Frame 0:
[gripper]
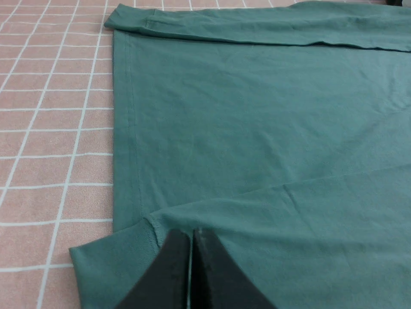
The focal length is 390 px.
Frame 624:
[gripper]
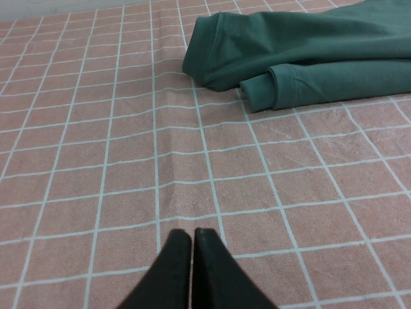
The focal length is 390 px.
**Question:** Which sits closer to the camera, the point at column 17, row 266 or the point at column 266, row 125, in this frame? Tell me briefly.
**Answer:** That would be the point at column 17, row 266.

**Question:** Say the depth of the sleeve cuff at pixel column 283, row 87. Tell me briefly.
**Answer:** 15.2 in, roughly.

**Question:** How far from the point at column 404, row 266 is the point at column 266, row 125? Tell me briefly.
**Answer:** 7.1 in

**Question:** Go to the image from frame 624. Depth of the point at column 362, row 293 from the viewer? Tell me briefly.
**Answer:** 9.7 in.

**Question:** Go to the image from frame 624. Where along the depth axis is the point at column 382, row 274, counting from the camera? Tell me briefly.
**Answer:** Roughly 10.1 in.

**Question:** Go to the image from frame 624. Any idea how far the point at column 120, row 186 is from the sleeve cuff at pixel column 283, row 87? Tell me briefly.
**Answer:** Close to 7.3 in.

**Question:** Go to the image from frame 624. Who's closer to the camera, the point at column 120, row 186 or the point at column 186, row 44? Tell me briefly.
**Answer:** Should be the point at column 120, row 186.

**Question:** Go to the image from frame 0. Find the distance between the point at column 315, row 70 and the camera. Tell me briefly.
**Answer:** About 19.3 in.

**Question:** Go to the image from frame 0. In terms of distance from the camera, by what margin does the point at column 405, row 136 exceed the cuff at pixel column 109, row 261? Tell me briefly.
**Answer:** Looks like 5.8 in.

